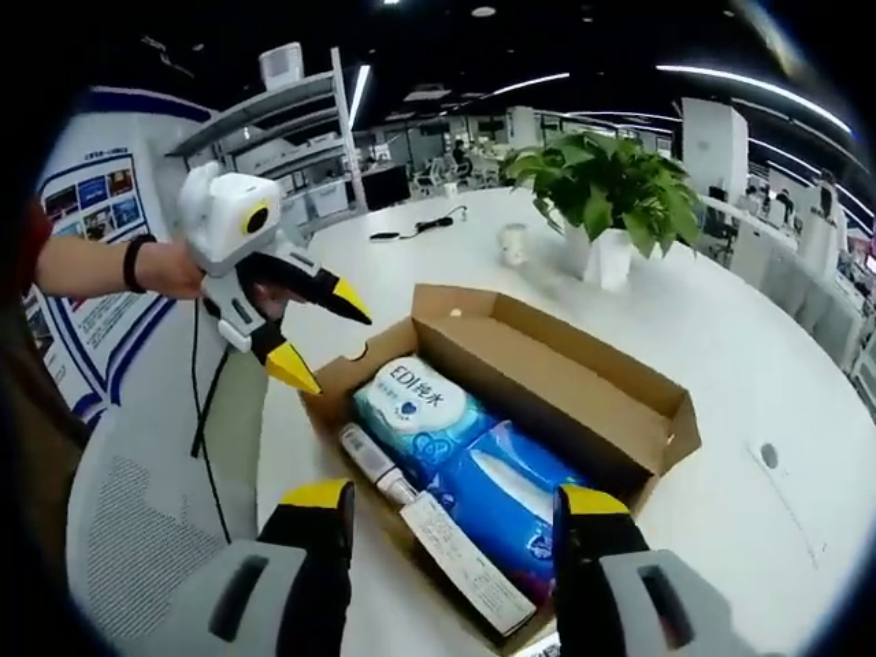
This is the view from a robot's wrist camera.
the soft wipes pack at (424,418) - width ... 8.8 centimeters
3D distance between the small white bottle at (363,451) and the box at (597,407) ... 22.5 centimeters
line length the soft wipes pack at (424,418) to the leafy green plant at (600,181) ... 44.1 centimeters
